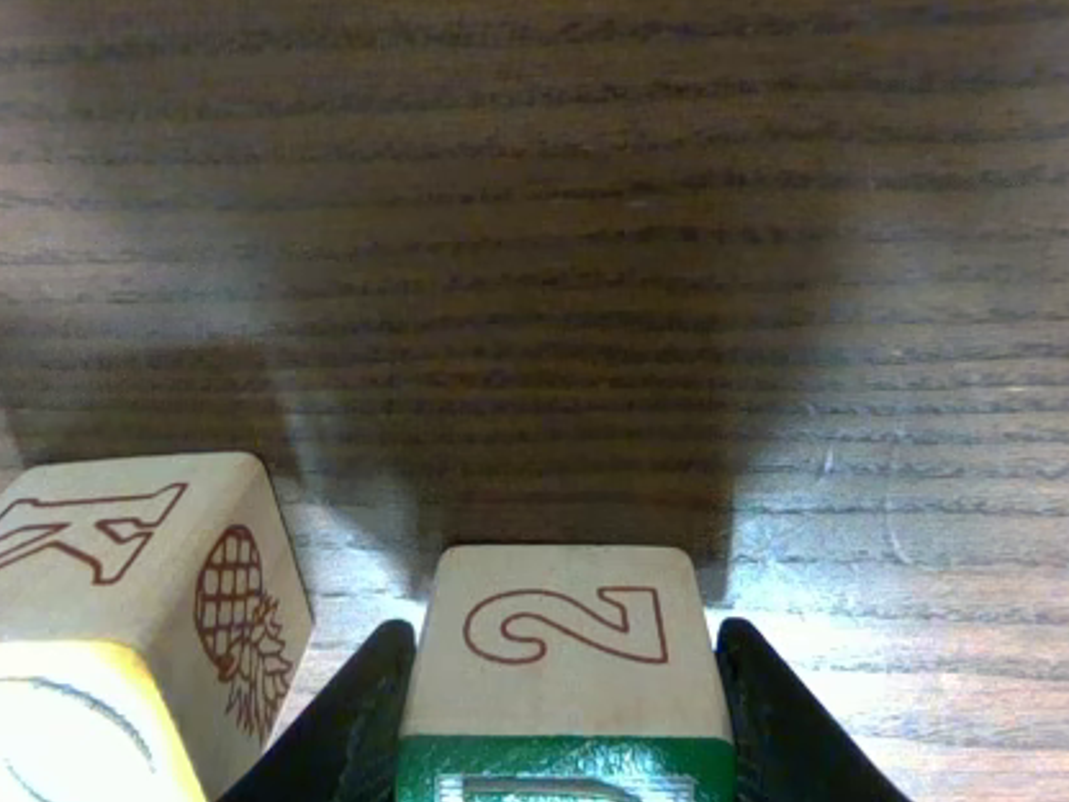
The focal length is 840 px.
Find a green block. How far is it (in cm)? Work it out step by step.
Pixel: (486, 785)
Edges: (397, 786), (733, 786)
Apparent size = 733 − 397 = 336 px
Real size ≈ 3.0 cm
Distance = focal length × real size / apparent size = 840 × 3.0 / 336 = 7.5 cm
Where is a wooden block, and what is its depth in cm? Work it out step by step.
Pixel: (569, 721)
Edges: (409, 691), (720, 691)
Apparent size = 720 − 409 = 311 px
Real size ≈ 2.9 cm
Distance = focal length × real size / apparent size = 840 × 2.9 / 311 = 7.8 cm
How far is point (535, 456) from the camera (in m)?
0.095
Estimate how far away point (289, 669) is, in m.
0.098
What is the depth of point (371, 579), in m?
0.104
